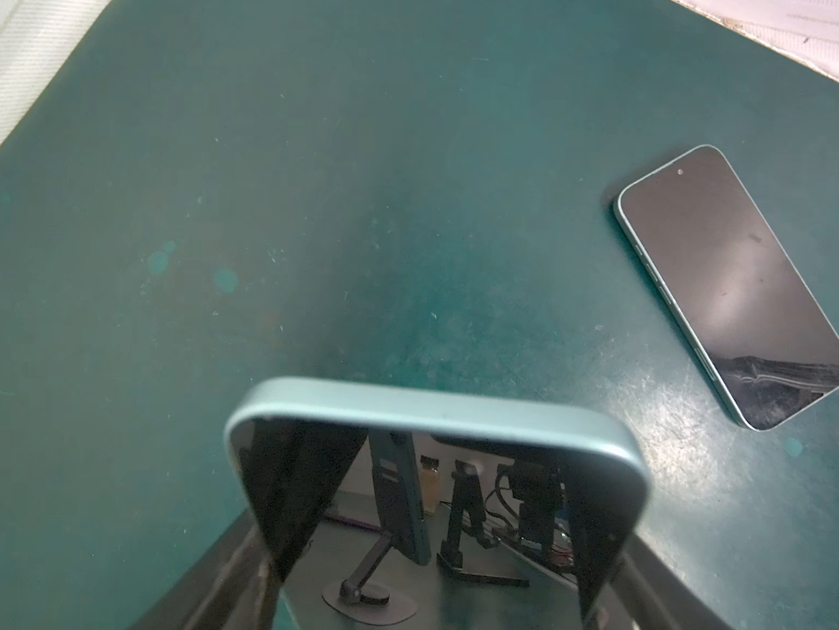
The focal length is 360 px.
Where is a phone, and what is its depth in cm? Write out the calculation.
Location: (765, 341)
Opposite edges: (678, 321), (786, 254)
Size in pixels = √((786 − 678)² + (321 − 254)²) = 127 px
Physical size ≈ 7.7 cm
Distance = focal length × physical size / size in pixels = 360 × 7.7 / 127 = 21.8 cm
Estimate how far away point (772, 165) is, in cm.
22.8
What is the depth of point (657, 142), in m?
0.231
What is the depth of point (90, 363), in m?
0.219
